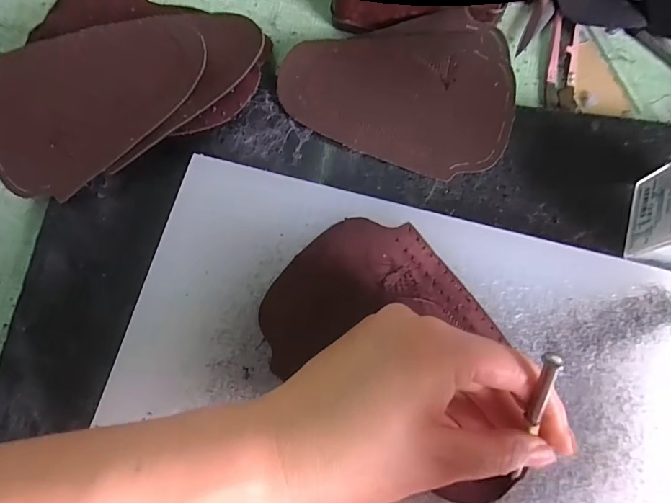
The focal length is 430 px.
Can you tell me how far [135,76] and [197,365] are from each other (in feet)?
0.634

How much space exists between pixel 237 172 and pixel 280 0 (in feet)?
0.599

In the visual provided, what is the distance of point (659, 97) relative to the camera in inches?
12.76

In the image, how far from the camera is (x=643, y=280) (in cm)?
24.1

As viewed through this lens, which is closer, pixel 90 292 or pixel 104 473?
pixel 104 473

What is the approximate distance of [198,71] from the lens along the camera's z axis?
0.282 meters

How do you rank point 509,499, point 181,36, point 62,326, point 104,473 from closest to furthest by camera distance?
1. point 104,473
2. point 509,499
3. point 62,326
4. point 181,36

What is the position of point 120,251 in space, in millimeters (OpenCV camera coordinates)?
(-139, 0, 277)

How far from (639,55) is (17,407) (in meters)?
0.490

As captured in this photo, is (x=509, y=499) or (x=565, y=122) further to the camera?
(x=565, y=122)

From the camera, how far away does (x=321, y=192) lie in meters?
0.254

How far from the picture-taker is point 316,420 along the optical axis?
0.530ft

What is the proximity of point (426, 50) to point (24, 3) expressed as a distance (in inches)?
12.83

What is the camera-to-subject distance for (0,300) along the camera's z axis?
292 millimetres

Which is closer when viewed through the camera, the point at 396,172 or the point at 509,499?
the point at 509,499

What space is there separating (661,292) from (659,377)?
1.80 inches

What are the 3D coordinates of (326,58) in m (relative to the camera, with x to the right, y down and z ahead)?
(-0.006, -0.135, 0.302)

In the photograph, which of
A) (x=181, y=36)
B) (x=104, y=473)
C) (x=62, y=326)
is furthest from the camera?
(x=181, y=36)

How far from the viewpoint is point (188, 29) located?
0.293m

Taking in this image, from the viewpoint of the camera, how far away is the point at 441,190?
0.285 metres

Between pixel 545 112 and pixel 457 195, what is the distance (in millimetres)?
87

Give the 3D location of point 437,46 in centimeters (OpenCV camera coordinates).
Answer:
(7.2, -14.5, 30.6)

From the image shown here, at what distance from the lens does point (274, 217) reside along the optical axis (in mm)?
250
